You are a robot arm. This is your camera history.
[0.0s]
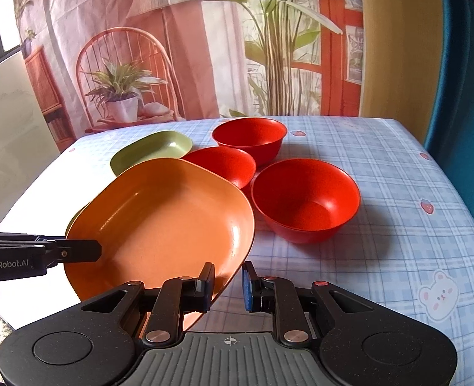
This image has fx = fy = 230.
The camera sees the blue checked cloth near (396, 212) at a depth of 0.27 meters.
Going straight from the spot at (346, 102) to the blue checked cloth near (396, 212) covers 0.38 meters.
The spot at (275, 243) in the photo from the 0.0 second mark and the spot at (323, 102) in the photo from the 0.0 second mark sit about 0.46 meters from each other.
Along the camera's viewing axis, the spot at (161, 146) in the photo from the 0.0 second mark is 0.46 meters out.
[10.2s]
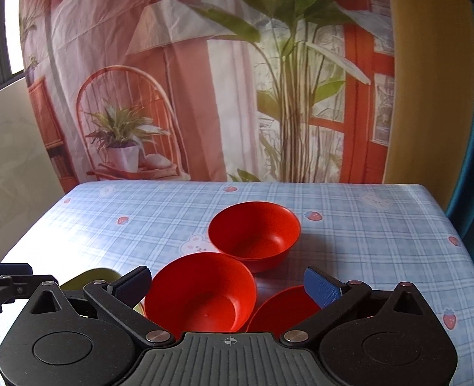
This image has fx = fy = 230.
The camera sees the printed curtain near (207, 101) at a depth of 0.53 meters.
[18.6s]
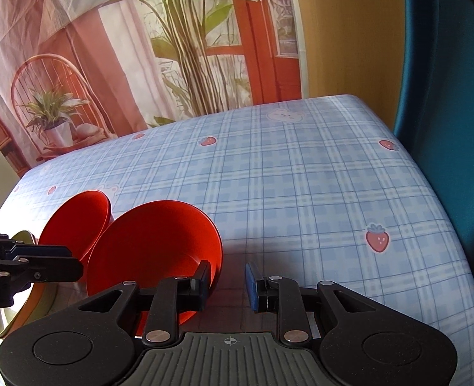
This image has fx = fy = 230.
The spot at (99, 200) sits 0.25 meters from the camera.
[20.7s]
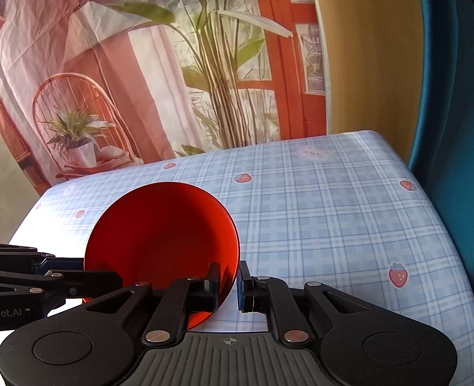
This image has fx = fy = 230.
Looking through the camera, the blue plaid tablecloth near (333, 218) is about 0.30 meters away.
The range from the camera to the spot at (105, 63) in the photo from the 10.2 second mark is 0.52 meters.
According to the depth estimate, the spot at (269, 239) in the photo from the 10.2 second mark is 0.34 meters from the camera.
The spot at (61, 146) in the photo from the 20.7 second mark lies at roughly 0.66 meters from the camera.
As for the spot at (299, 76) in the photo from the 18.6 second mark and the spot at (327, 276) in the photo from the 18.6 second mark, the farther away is the spot at (299, 76) in the photo from the 18.6 second mark.
